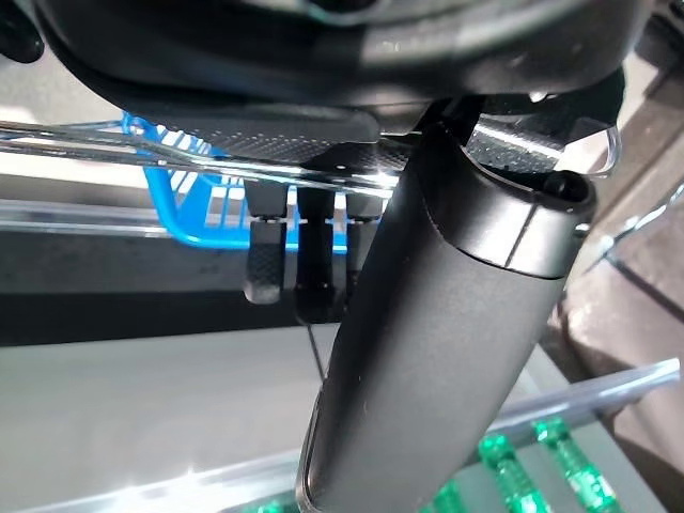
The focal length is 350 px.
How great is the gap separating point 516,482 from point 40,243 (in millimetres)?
875

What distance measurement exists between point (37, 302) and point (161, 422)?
31.8cm

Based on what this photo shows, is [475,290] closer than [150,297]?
Yes

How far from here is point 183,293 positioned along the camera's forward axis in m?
0.726

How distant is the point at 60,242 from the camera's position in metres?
0.570

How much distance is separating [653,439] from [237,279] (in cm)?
138.2

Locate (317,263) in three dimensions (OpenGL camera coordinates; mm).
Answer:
(-18, -7, -199)

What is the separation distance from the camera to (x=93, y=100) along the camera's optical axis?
0.574 metres

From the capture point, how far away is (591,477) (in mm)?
622

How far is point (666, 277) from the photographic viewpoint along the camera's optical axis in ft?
3.353

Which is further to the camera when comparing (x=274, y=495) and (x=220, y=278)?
(x=220, y=278)

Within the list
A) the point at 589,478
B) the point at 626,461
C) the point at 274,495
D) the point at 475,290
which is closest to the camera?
the point at 475,290

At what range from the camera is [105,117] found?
0.594 metres

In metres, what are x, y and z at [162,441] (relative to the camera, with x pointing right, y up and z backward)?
(-0.352, -0.363, -0.658)

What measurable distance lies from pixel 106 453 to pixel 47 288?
1.027 ft

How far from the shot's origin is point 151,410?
685mm

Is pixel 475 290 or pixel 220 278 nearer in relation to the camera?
pixel 475 290

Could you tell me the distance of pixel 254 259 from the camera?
0.560 ft

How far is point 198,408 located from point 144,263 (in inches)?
12.59

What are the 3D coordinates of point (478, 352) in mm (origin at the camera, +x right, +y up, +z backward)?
(31, -24, -82)

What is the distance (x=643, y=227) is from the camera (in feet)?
3.601

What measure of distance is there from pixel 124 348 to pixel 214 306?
0.658 ft

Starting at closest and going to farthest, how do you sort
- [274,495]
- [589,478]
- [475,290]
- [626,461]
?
[475,290]
[274,495]
[589,478]
[626,461]
